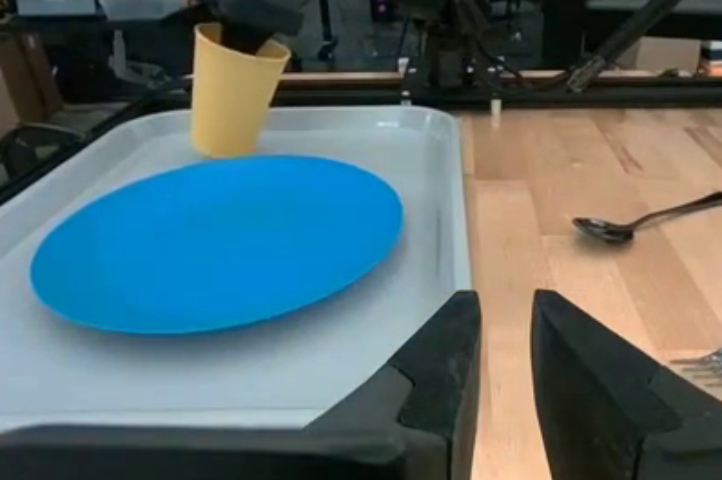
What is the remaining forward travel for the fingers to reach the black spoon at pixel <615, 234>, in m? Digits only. 0.307
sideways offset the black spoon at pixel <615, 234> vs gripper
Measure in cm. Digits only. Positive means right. 11.1
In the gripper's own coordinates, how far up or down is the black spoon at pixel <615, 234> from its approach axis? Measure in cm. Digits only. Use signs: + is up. -10.6
